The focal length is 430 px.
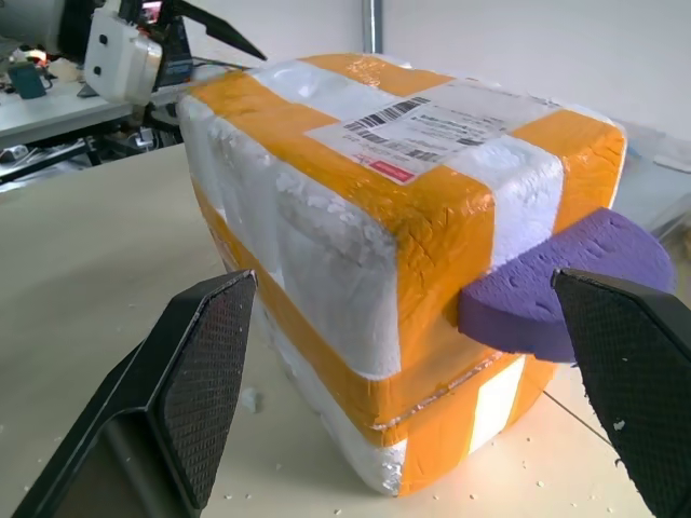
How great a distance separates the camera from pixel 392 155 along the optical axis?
0.496ft

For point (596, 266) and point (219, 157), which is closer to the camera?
point (596, 266)

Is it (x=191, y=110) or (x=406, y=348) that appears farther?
(x=191, y=110)

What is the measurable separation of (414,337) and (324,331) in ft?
0.128

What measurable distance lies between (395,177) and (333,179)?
21 millimetres

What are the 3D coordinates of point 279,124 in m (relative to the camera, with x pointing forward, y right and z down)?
(0.193, -0.028, -0.061)

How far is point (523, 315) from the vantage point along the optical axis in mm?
129

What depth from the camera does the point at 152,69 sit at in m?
0.269

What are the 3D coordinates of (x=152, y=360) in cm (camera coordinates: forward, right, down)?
(6.4, -2.8, 1.5)

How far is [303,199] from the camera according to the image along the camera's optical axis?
0.143 meters

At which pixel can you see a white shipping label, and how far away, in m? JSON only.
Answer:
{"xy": [432, 121], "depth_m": 0.175}

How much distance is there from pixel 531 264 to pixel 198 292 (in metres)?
0.113

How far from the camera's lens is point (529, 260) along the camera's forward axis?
14.7cm

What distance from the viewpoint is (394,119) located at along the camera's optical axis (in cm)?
18.1

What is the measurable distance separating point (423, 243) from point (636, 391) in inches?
2.44

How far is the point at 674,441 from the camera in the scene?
2.53 inches

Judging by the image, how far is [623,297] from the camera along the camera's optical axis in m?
0.077
